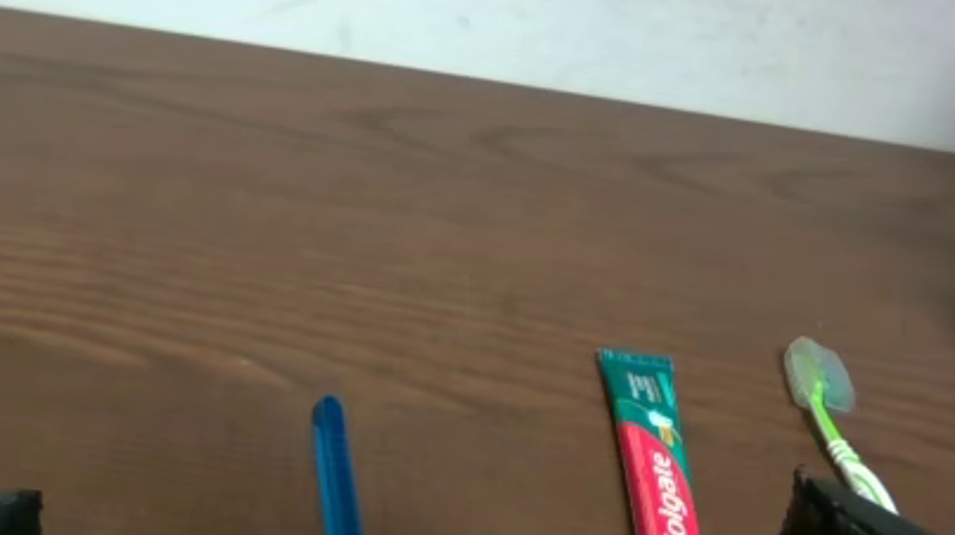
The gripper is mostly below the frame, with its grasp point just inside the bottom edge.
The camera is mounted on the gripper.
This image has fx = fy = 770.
**Question:** Is the green toothbrush beyond where the jaws end up after a 0.3 meters advance along their pointing direction?
**Answer:** nope

**Question:** After going 0.4 meters forward, am I still short of the toothpaste tube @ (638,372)?
**Answer:** nope

**Question:** Side offset from my fingertips to the toothpaste tube?
**Answer:** right by 0.106 meters

